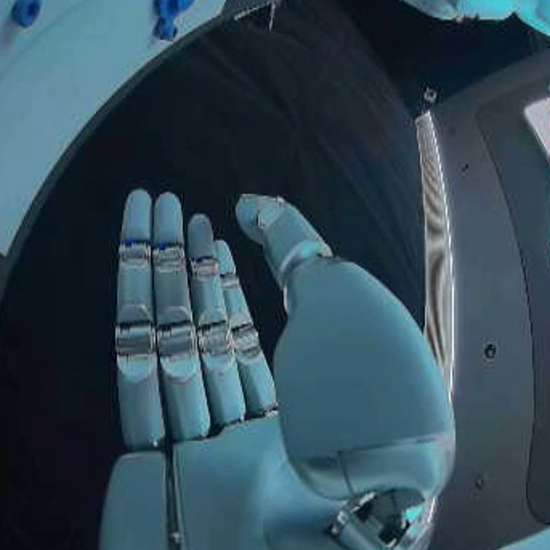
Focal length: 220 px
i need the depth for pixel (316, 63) ~100.8 centimetres
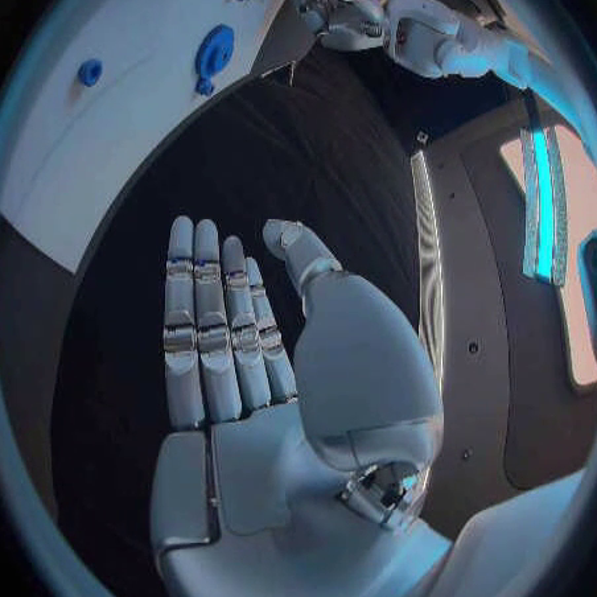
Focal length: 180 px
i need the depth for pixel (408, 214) ~149.3 centimetres
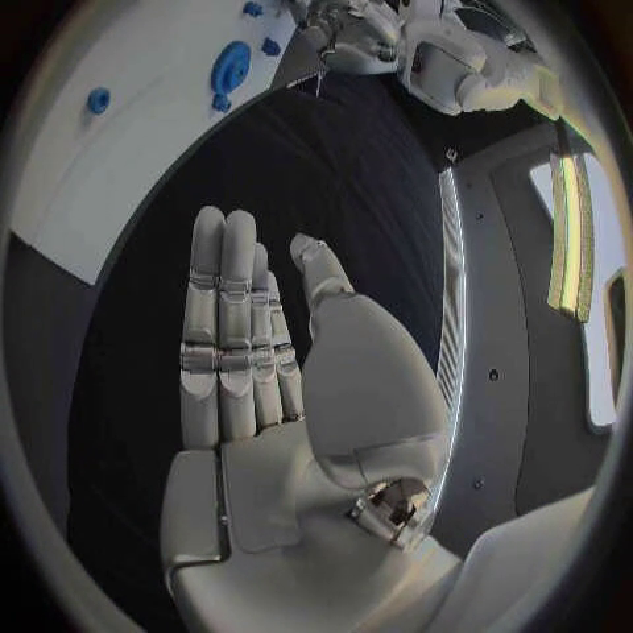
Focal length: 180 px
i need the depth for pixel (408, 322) ~101.0 centimetres
